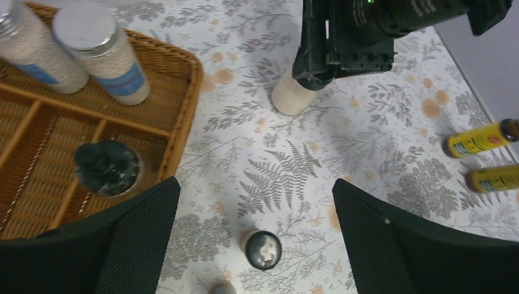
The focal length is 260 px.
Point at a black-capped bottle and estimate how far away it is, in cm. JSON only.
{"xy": [112, 168], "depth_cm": 26.1}
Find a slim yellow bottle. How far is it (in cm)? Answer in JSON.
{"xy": [496, 179], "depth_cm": 41.9}
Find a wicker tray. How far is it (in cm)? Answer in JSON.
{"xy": [51, 120], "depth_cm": 36.4}
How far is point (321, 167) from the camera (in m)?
0.433
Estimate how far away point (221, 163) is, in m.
0.409
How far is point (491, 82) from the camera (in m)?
0.529
